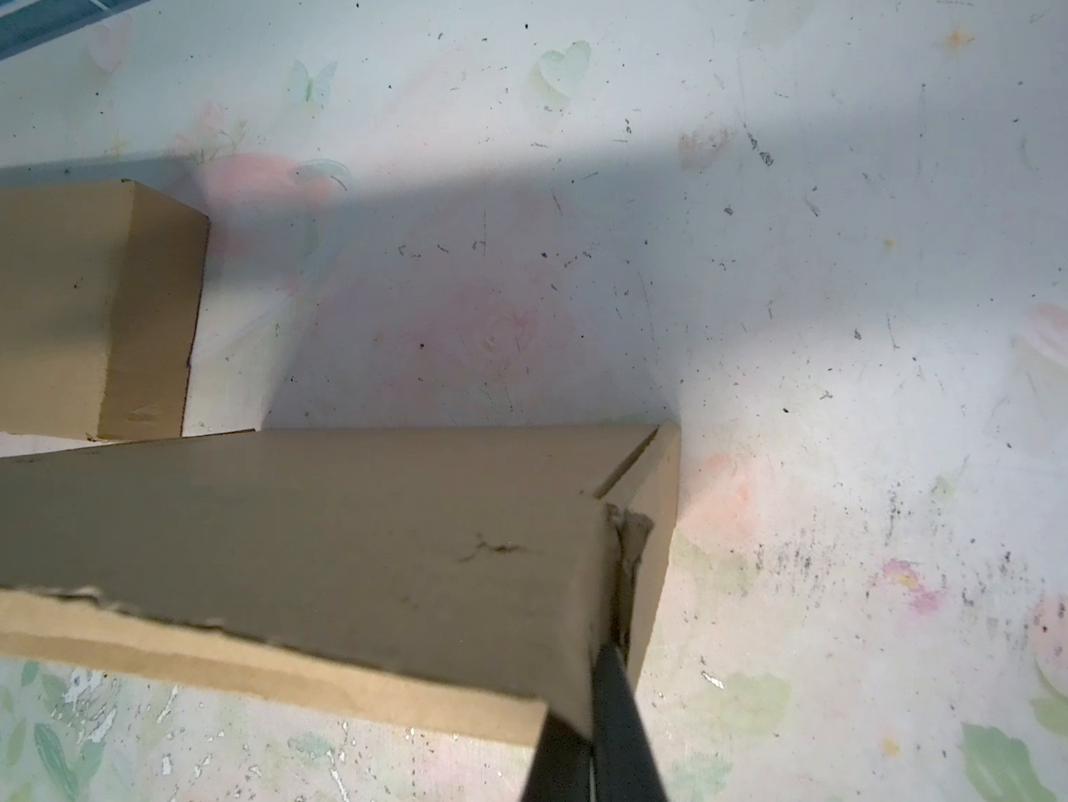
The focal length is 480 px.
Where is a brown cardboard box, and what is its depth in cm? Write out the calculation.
Location: (48, 283)
Opposite edges: (51, 186), (51, 435)
Size in the image = 435 - 186 = 249 px
Actual size ≈ 16.1 cm
Depth = focal length * actual size / size in the image = 480 * 16.1 / 249 = 31.0 cm
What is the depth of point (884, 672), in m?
0.227
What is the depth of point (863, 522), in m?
0.235
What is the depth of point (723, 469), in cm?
25.3
